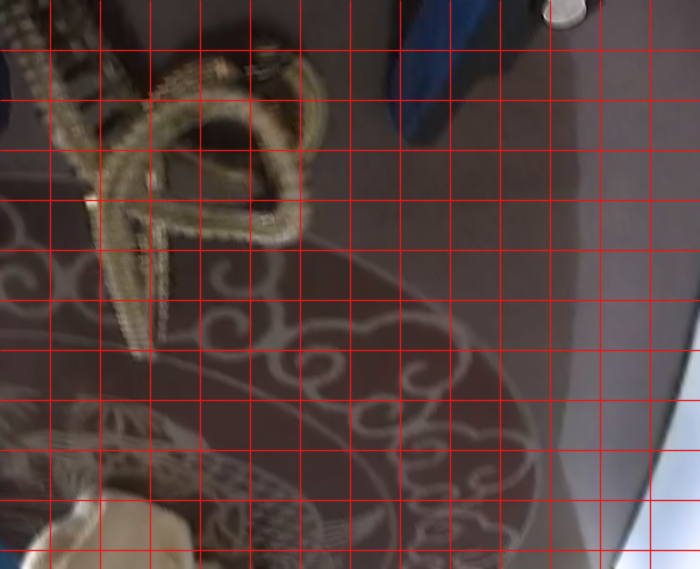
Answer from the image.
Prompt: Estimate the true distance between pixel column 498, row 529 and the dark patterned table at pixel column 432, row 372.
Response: 3.9 inches

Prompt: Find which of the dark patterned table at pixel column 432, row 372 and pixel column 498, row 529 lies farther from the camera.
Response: pixel column 498, row 529

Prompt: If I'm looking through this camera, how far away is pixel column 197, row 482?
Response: 7.9 inches

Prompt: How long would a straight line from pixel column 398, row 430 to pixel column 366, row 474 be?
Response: 1.0 inches

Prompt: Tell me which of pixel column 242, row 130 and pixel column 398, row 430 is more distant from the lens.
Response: pixel column 398, row 430

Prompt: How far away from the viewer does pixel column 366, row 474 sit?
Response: 8.0 inches

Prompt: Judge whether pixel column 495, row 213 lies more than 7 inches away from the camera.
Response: no

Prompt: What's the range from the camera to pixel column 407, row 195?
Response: 5.7 inches

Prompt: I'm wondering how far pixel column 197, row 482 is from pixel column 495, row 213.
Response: 5.2 inches

